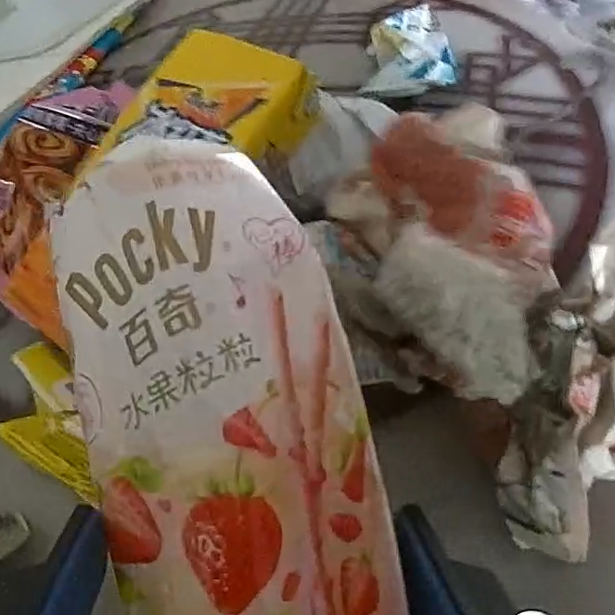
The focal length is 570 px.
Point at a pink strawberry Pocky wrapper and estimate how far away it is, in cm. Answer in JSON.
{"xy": [252, 494], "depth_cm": 10.1}
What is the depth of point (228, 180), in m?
0.118
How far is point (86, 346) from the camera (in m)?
0.116
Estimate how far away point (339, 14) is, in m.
0.370
